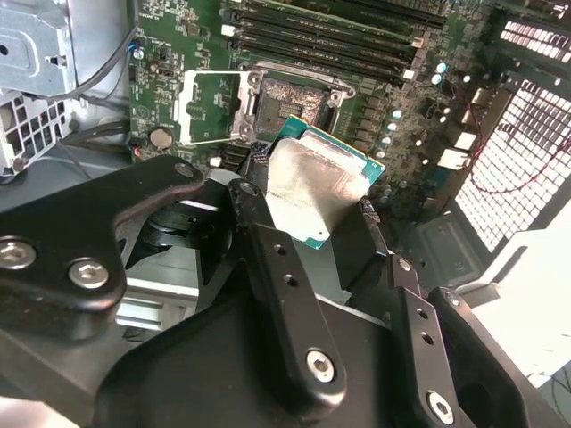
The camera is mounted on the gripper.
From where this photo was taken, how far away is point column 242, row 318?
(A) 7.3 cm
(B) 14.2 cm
(A)

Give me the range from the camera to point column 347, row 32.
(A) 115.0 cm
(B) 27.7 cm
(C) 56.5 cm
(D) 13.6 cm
(B)

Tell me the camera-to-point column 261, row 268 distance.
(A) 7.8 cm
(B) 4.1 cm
(A)

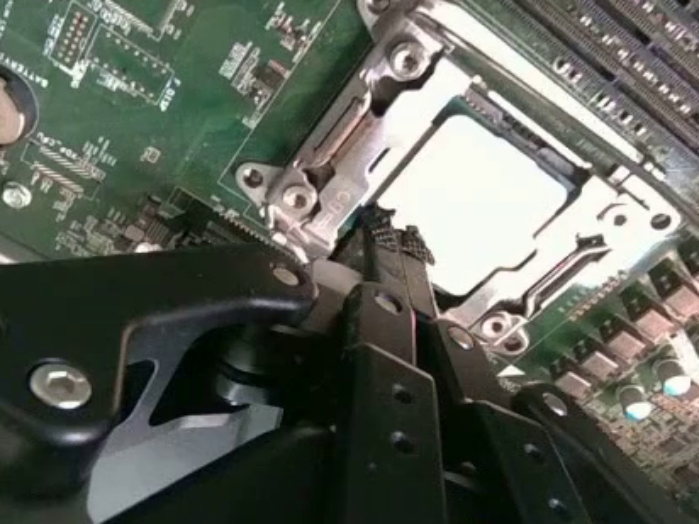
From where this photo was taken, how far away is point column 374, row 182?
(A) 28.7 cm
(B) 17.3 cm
(B)

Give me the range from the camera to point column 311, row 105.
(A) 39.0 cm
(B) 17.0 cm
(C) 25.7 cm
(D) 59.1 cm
(B)

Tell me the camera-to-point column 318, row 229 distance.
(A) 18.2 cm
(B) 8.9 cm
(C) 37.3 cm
(A)

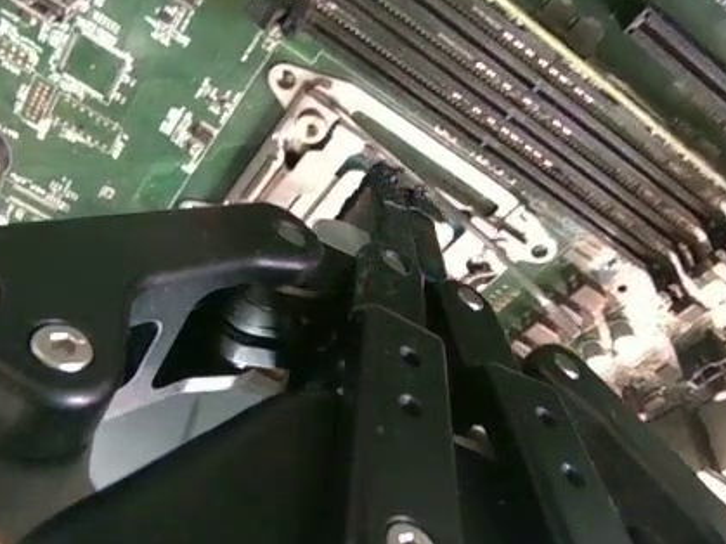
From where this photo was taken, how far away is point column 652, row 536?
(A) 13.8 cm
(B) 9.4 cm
(B)

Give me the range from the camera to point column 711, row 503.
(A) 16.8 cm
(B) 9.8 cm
(B)

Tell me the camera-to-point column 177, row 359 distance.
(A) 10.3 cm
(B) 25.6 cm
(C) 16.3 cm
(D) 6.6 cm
(A)

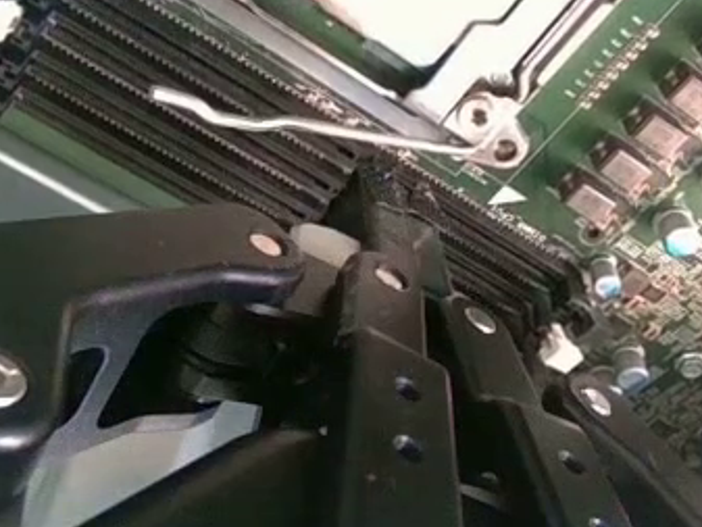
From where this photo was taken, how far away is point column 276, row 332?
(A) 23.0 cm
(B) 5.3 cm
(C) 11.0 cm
(C)

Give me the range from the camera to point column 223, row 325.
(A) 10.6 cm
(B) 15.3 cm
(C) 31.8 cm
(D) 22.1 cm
(A)

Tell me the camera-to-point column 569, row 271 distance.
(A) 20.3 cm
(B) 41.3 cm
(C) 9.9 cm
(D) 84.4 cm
(A)

